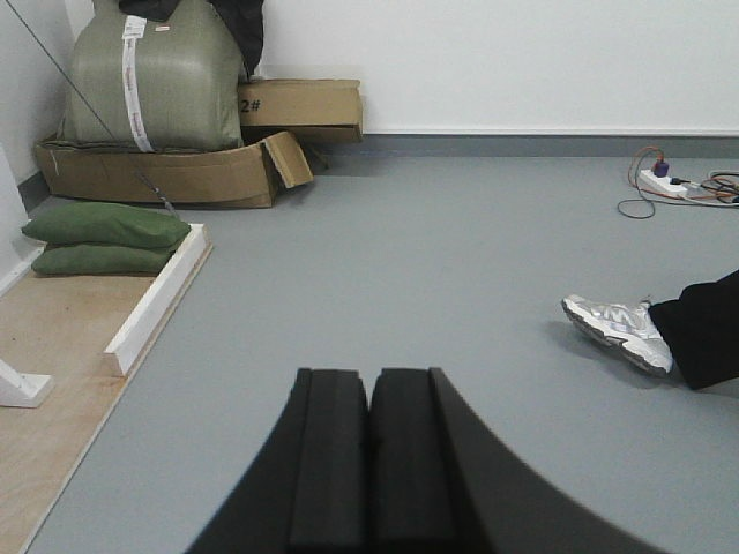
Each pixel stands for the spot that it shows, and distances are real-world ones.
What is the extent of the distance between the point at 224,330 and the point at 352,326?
0.352 metres

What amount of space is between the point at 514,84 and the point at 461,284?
44.03 inches

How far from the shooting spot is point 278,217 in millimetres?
2155

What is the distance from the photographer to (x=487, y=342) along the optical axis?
1517 mm

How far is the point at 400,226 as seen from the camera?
81.57 inches

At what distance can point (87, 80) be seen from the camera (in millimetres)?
2009

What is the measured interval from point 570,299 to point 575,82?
129.3 cm

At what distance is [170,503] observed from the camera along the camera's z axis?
112.4 centimetres

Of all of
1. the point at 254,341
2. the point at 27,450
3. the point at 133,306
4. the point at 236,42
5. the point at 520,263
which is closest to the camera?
the point at 27,450

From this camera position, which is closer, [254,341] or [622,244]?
[254,341]

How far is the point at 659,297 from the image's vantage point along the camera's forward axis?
5.467ft

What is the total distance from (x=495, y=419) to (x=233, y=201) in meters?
1.344

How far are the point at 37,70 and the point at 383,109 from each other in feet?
4.578

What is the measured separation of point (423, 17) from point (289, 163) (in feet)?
2.638

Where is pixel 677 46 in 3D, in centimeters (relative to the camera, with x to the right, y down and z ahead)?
(123.0, -84.5, 230.5)

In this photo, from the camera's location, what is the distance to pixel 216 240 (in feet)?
6.597

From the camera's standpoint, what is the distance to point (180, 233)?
179.9 centimetres

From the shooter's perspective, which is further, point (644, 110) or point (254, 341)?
point (644, 110)

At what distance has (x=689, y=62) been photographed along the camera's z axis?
2.339 metres

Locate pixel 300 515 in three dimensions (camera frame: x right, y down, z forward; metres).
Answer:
(-0.010, 0.039, 0.089)

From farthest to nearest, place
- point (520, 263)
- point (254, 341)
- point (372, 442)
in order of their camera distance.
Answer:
1. point (520, 263)
2. point (254, 341)
3. point (372, 442)

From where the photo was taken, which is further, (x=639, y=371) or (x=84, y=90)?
(x=84, y=90)

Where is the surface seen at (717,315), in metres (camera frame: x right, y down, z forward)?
(0.768, 0.126, 1.273)
